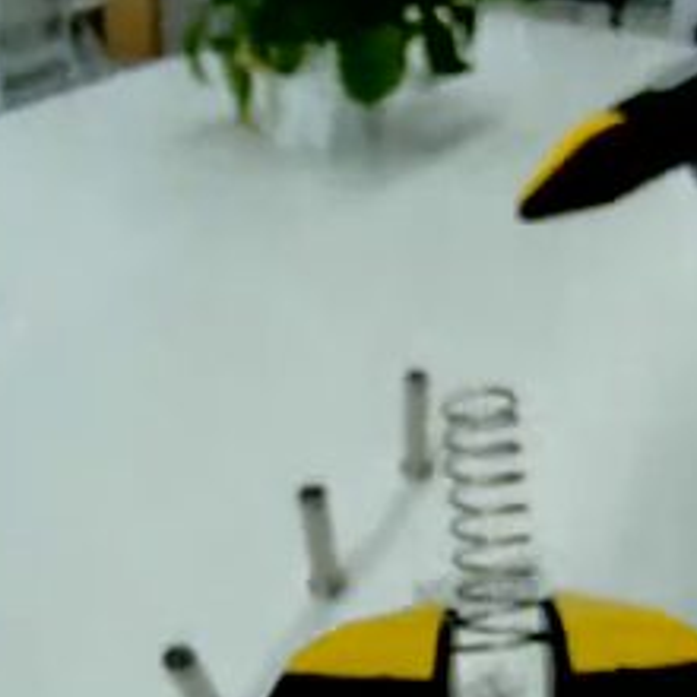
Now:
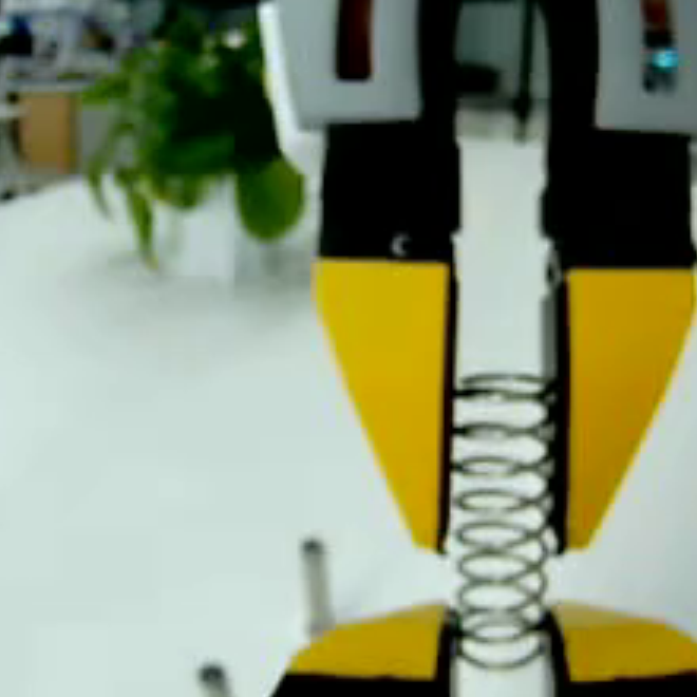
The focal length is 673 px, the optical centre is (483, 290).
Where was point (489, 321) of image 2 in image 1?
hidden
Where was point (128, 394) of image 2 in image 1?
[224, 250]
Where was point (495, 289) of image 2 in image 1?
hidden
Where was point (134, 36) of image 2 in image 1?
out of view
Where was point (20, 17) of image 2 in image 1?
out of view
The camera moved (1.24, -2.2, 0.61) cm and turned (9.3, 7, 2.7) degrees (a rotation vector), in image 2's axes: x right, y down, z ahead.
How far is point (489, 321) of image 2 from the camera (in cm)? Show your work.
In image 1: hidden, so can't triangulate
Depth ≈ 65.3 cm
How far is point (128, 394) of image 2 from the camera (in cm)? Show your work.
In image 1: (224, 250)
Lens distortion: too large to triangulate
Depth ≈ 46.4 cm
